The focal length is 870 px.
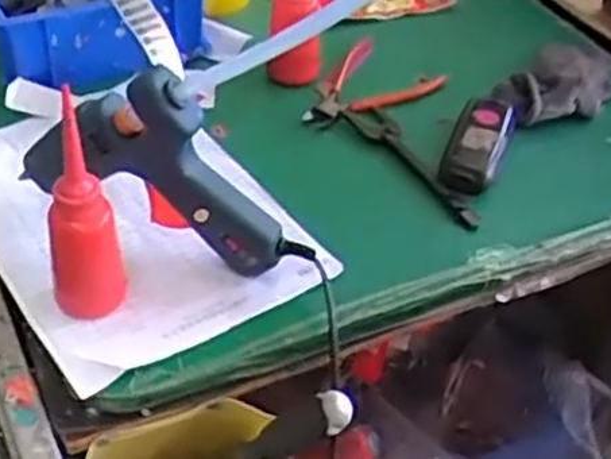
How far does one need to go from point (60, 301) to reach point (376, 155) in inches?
11.67

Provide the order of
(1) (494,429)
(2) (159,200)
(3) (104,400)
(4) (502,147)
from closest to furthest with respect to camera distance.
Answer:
(3) (104,400) → (2) (159,200) → (4) (502,147) → (1) (494,429)

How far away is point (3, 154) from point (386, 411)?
0.482m

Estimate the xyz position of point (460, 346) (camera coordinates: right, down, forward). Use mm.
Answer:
(173, 130, 984)

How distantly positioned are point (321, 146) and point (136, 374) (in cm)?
28.8

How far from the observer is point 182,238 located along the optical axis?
0.644 metres

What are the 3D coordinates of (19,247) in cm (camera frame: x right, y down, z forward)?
(-21.2, 1.4, 64.1)

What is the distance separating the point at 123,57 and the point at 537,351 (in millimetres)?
533

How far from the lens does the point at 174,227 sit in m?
0.644

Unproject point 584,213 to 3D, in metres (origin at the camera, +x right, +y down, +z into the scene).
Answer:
(0.217, -0.012, 0.687)

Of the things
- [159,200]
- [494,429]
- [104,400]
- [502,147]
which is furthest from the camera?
[494,429]

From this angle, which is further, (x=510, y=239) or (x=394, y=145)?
(x=394, y=145)

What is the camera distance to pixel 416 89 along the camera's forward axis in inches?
31.91

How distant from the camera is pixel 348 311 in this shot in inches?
24.00

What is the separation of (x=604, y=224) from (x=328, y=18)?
1.054 ft

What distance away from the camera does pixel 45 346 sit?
57.8cm

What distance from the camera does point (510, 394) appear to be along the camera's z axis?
943 millimetres

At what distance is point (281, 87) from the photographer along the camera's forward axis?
0.798 m

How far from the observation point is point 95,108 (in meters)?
0.591

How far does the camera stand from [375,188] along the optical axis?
719 mm

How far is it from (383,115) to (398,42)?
12.1 cm

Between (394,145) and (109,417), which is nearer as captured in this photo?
(109,417)

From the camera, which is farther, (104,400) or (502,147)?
(502,147)
